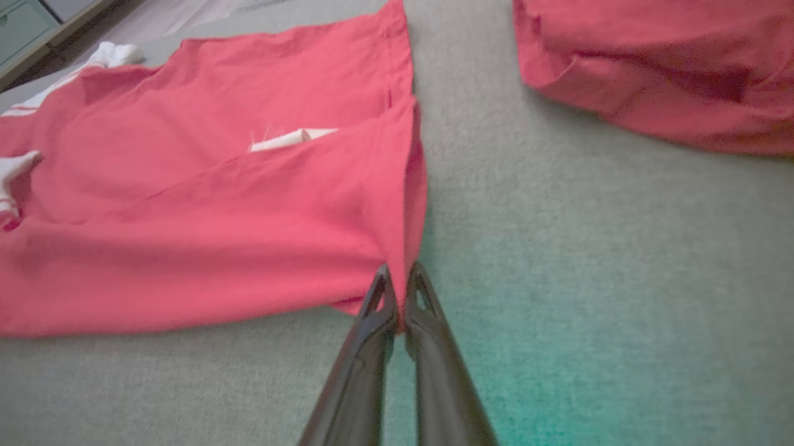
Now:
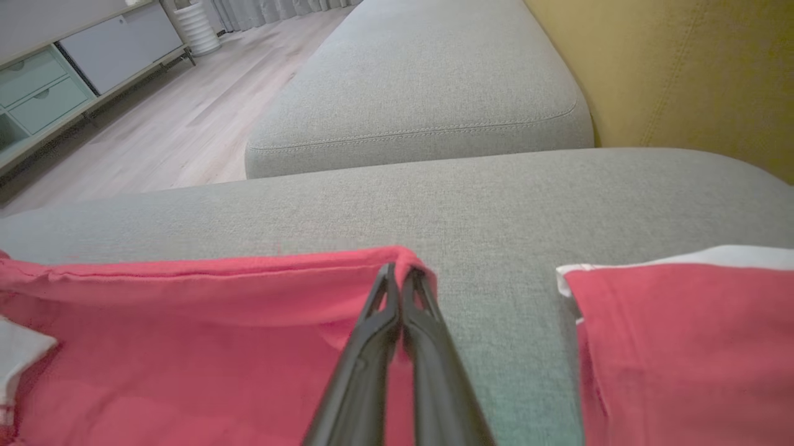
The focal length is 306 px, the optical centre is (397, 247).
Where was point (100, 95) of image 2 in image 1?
[63, 23]
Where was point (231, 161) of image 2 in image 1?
hidden
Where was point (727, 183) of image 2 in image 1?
out of view
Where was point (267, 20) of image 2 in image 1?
out of view
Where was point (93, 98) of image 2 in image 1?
[56, 26]
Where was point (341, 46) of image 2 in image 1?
out of view
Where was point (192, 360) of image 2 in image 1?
[209, 72]
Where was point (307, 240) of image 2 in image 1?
[297, 14]
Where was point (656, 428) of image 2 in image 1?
out of view
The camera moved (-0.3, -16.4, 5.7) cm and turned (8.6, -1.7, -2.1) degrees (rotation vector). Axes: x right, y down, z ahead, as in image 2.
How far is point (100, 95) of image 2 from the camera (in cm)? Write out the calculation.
Same point in image 1: (63, 23)
Lens distortion: too large to triangulate
Depth by eye ≈ 175.2 cm
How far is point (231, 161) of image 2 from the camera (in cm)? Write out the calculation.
Same point in image 1: hidden, so can't triangulate
Depth by eye ≈ 118.1 cm
